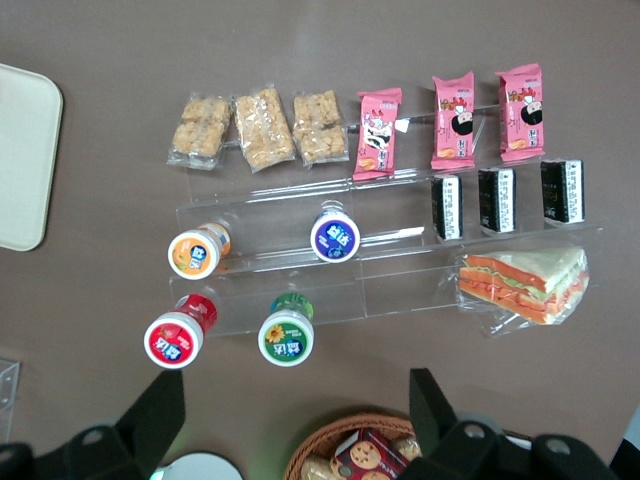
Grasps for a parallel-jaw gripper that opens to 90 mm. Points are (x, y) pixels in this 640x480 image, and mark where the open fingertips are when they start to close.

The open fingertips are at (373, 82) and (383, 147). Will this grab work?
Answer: No

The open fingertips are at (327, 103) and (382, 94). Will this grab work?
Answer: No

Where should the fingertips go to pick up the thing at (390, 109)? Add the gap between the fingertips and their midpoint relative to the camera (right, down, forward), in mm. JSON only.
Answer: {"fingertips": [[350, 135], [398, 138]], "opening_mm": 68, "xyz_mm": [70, -146, 540]}

